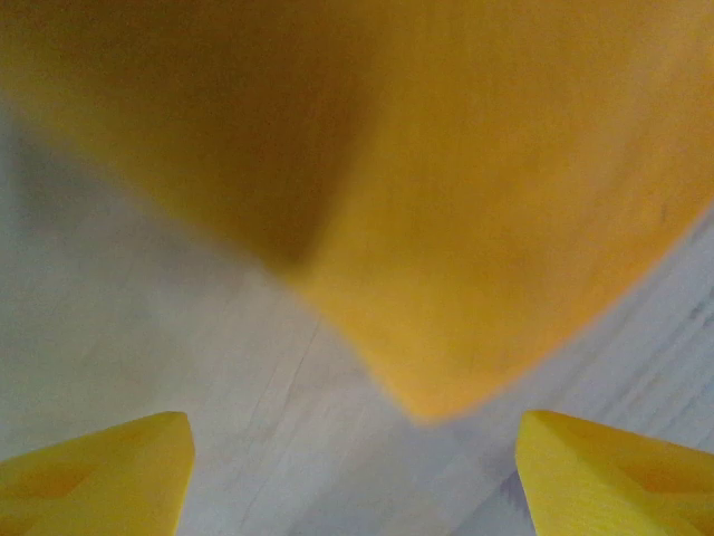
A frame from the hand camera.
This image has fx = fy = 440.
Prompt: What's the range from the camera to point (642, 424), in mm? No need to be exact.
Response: Approximately 555 millimetres.

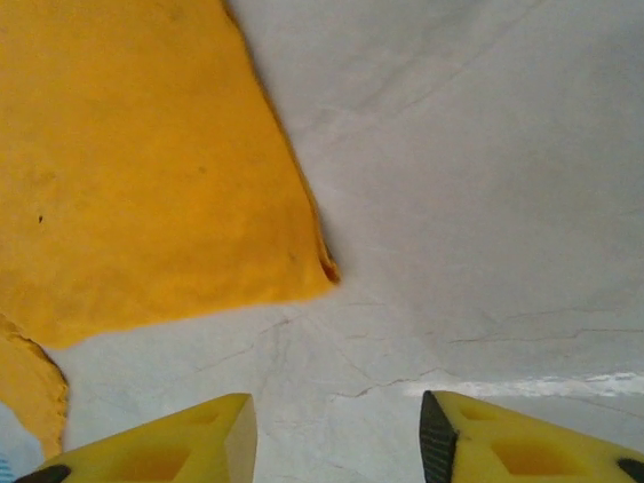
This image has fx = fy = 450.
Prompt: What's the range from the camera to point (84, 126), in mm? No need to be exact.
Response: Approximately 274 millimetres.

